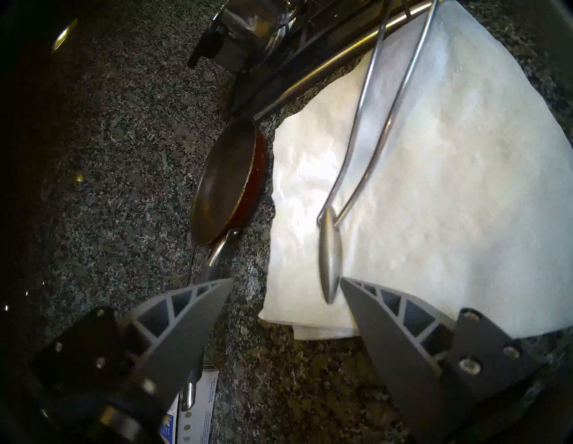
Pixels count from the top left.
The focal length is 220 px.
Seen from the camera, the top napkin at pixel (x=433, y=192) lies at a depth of 8.8 cm.
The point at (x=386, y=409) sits 11.3 cm from the camera.
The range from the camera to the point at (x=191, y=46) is 46.1 cm.
